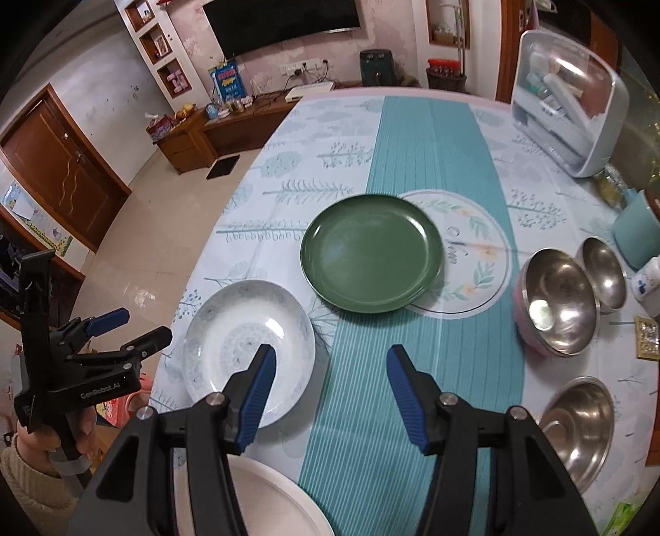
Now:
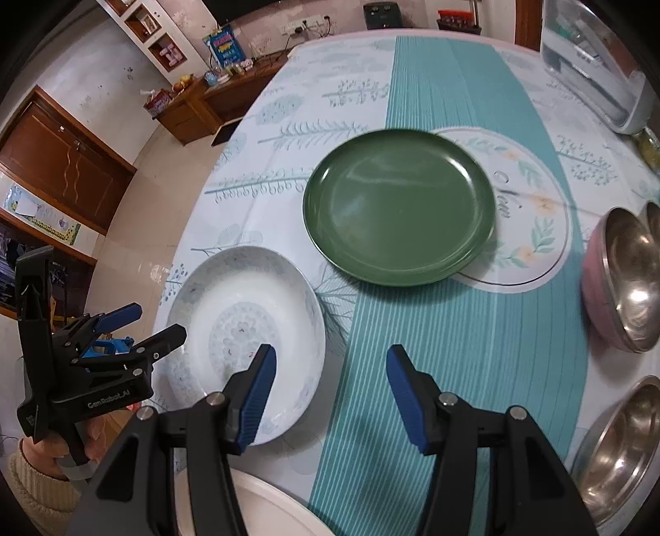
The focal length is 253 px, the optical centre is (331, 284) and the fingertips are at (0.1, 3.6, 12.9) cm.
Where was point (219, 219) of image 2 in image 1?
[229, 256]
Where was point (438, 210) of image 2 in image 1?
[399, 259]
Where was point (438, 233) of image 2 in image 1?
[398, 275]
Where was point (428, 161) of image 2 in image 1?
[395, 221]
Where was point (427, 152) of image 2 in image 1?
[395, 214]
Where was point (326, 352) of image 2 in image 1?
[315, 360]
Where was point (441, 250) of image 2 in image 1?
[400, 286]
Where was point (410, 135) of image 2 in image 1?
[383, 200]
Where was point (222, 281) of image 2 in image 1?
[235, 305]
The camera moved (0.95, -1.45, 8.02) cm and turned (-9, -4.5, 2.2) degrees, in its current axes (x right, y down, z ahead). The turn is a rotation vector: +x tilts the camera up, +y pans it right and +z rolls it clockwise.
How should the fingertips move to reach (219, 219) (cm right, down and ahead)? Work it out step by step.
In image 1: (229, 256)
Lens distortion: too large to triangulate
Depth by eye: about 28.6 cm
Right of the camera: about -14.0 cm
Down from the camera: about -8.0 cm
From the fingertips = (right, down, depth) - fingertips = (-14.0, -8.0, 28.6) - (0.1, 3.6, 12.9) = (-14.1, -11.6, 15.7) cm
Between the fingers? no
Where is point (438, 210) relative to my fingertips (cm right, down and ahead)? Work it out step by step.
In image 1: (399, 259)
Lens distortion: too large to triangulate
Depth by eye: about 20.3 cm
Right of the camera: about 9.4 cm
Down from the camera: about -6.5 cm
From the fingertips = (right, down, depth) - fingertips = (9.4, -6.5, 20.3) - (0.1, 3.6, 12.9) = (9.3, -10.1, 7.4) cm
Between the fingers? no
